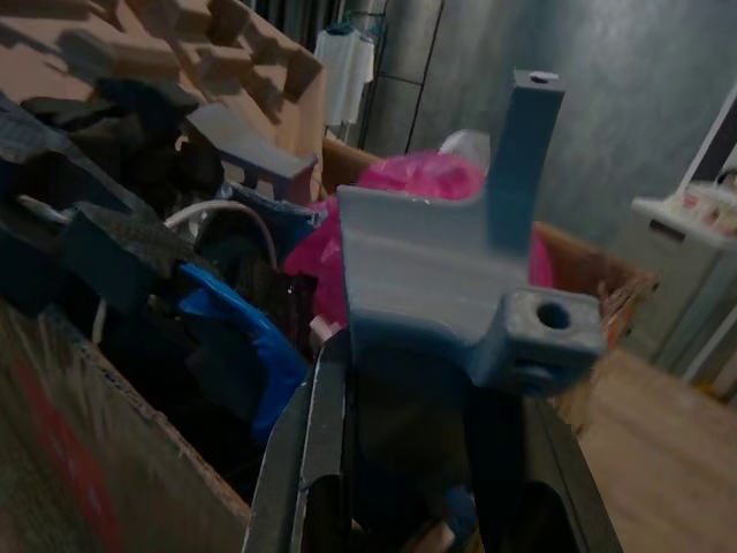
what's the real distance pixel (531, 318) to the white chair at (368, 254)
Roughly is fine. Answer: No white chair in view, so I can't say.
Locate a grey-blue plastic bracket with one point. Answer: (461, 277)
